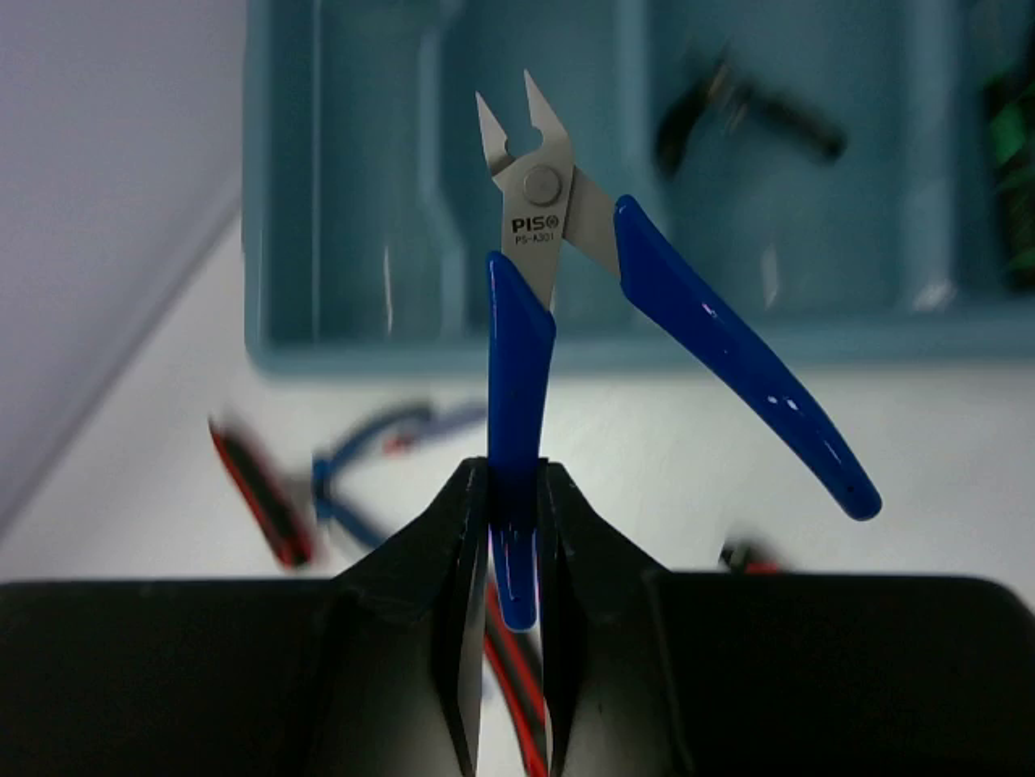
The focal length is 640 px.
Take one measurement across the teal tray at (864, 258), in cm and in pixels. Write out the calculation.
Actual size ≈ 40.6 cm
Edges: (245, 187), (990, 187)
Apparent size = 990 − 245 = 745 px
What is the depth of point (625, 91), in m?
0.304
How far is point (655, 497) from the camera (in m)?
0.367
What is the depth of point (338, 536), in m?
0.481
